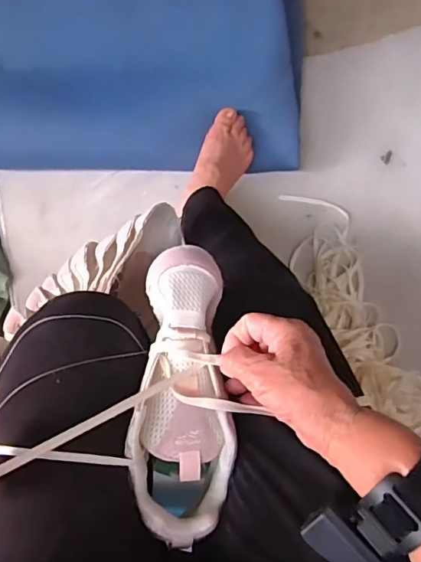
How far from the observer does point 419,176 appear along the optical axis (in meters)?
0.872

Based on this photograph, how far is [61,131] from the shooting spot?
81.1 cm

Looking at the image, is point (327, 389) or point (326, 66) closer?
point (327, 389)

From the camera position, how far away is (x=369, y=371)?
0.718 m

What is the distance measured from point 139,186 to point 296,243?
0.277m

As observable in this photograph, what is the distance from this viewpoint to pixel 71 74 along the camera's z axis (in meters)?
0.826

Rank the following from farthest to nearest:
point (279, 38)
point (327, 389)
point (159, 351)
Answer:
point (279, 38), point (159, 351), point (327, 389)

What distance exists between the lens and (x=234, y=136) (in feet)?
2.575

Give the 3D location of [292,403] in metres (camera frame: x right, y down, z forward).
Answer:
(0.052, 0.078, 0.321)

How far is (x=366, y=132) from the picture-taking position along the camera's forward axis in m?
0.871

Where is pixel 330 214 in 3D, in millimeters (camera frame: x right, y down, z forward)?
(195, -109, 831)

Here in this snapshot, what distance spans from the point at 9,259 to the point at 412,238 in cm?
65.8

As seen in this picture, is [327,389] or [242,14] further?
[242,14]

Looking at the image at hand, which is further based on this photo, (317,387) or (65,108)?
(65,108)

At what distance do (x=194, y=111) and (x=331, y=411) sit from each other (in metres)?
0.635

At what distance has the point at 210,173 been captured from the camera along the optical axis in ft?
2.470

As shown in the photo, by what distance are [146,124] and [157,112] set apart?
26 millimetres

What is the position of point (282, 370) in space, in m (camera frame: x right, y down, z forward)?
(0.048, 0.059, 0.333)

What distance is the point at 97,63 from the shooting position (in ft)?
2.735

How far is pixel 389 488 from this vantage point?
0.285 m

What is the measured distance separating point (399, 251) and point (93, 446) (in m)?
0.657

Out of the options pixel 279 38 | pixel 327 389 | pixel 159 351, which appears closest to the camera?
pixel 327 389

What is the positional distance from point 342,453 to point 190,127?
0.642 meters
